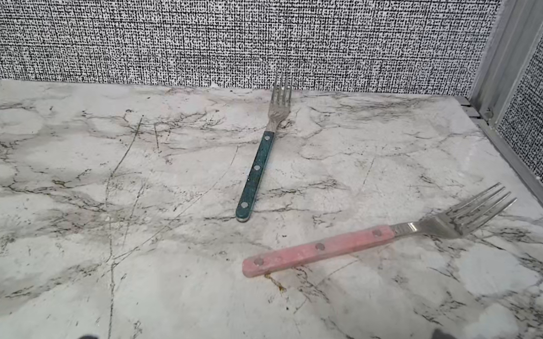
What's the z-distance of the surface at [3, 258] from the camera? 24.5 cm.
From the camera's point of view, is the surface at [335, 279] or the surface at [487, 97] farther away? The surface at [487, 97].
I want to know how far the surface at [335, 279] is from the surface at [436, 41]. 37.7 cm.
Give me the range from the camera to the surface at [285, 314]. 22.0 cm.
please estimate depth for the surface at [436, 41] 47.0 cm.
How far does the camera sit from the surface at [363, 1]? 44.6 cm.
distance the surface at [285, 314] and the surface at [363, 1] 38.6 cm.
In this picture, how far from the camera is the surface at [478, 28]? 46.1 cm.
